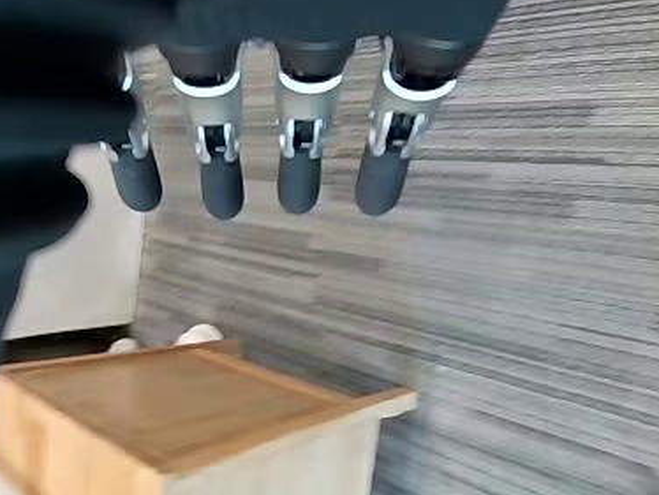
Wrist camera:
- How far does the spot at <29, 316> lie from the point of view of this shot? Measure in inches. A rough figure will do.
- 36 in
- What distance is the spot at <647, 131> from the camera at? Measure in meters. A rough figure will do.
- 0.60 m
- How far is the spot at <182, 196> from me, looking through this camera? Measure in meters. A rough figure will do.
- 0.93 m
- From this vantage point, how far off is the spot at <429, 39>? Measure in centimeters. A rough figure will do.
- 9 cm
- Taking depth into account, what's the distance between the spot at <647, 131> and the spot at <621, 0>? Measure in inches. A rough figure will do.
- 5 in
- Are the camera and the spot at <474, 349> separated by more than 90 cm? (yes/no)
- No
